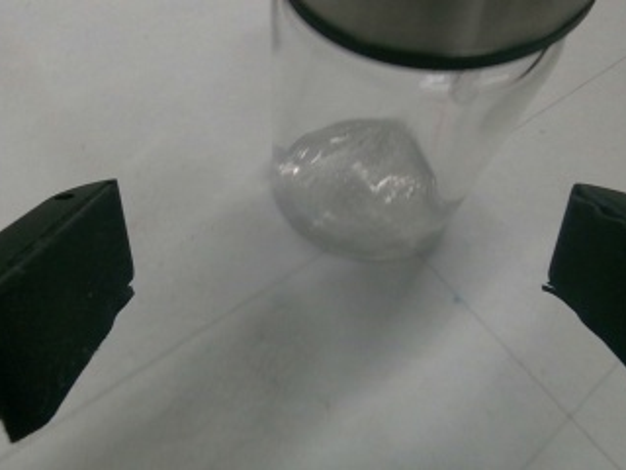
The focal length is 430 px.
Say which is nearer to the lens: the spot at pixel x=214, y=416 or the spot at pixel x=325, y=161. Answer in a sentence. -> Comparing how far the spot at pixel x=214, y=416 and the spot at pixel x=325, y=161 are from the camera, the nearer is the spot at pixel x=214, y=416.
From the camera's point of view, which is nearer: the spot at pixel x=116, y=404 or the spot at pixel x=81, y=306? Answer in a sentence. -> Between the spot at pixel x=116, y=404 and the spot at pixel x=81, y=306, the one closer to the camera is the spot at pixel x=81, y=306.
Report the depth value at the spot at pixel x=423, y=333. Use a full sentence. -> The camera's distance to the spot at pixel x=423, y=333 comes out to 0.145m.
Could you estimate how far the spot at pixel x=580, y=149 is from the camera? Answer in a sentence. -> In this image, the depth of the spot at pixel x=580, y=149 is roughly 0.194m.
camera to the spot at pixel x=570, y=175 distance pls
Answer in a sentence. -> The camera is separated from the spot at pixel x=570, y=175 by 0.186m.
